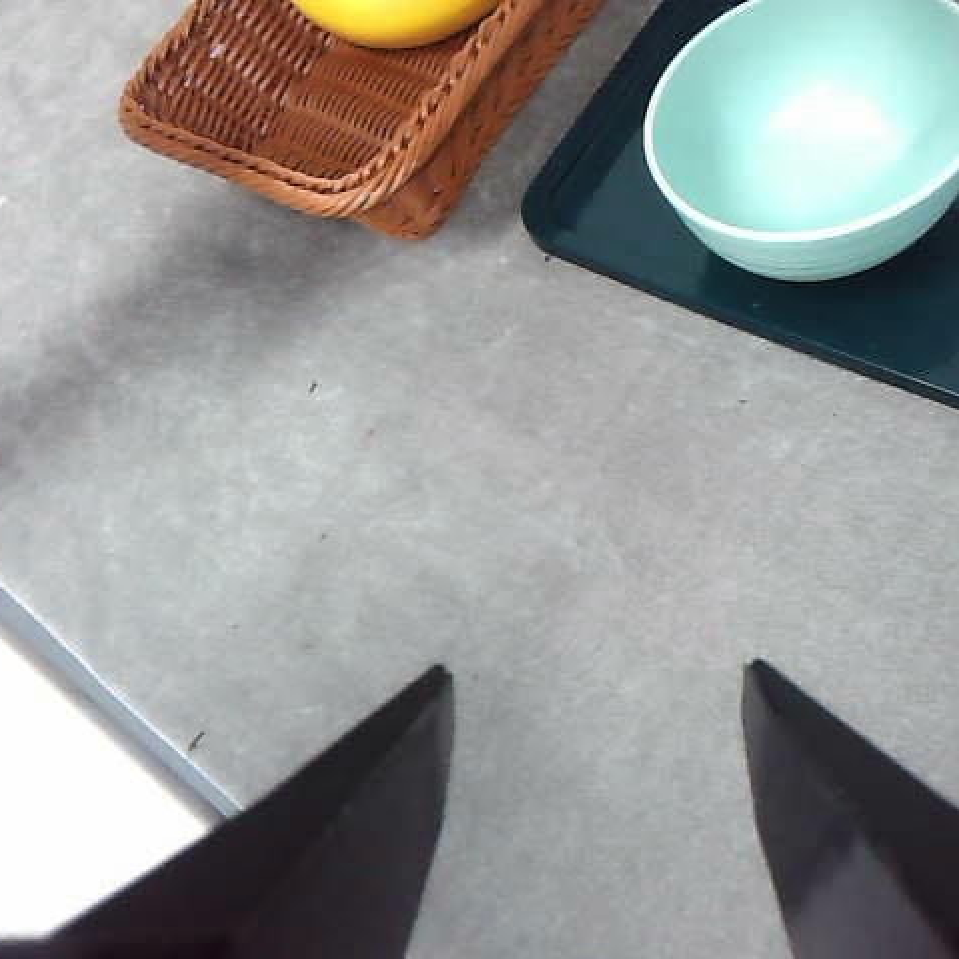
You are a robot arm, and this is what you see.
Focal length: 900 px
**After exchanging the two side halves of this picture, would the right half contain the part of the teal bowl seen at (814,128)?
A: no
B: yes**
A

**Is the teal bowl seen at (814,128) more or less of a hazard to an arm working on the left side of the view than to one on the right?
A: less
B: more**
A

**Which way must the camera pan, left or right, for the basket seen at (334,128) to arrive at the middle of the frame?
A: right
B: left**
B

